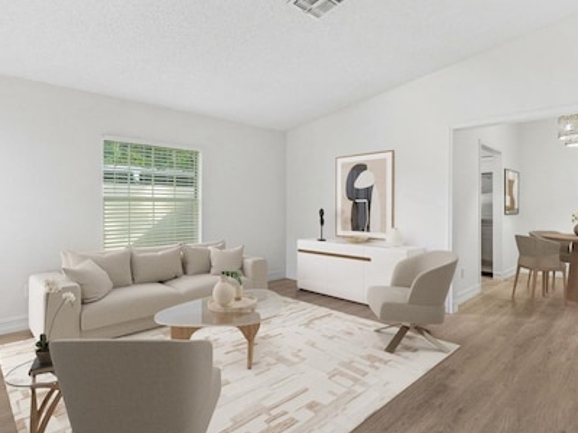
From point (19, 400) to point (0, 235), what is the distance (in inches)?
74.4

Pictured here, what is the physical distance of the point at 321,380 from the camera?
263 centimetres

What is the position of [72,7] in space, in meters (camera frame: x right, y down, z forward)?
(-1.60, -1.56, 2.69)

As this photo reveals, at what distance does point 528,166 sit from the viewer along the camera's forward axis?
656 centimetres

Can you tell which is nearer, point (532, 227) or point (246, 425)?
point (246, 425)

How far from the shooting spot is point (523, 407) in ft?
7.39

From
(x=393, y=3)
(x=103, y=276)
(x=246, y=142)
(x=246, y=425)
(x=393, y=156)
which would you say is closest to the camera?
(x=246, y=425)

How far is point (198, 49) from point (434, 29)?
2.26 metres

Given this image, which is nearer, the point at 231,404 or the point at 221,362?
the point at 231,404

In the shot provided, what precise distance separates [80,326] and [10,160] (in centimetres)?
186

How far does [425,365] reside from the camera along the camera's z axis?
9.30ft

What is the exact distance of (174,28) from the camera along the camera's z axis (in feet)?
10.0

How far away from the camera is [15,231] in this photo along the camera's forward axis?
3.75 meters

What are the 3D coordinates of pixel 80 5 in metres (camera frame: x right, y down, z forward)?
(-1.53, -1.56, 2.66)

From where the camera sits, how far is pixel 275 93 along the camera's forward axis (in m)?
4.55

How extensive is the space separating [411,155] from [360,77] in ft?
3.86

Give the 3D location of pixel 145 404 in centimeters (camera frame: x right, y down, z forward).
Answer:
(-51, 67, 133)

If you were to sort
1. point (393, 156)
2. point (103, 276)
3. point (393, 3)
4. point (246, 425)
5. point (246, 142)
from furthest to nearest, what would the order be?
point (246, 142), point (393, 156), point (103, 276), point (393, 3), point (246, 425)

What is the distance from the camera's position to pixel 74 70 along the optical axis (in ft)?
11.9

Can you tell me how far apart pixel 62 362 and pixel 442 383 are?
2.38 meters

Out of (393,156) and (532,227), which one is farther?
(532,227)

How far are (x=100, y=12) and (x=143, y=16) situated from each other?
0.30m

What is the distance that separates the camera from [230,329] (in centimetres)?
370
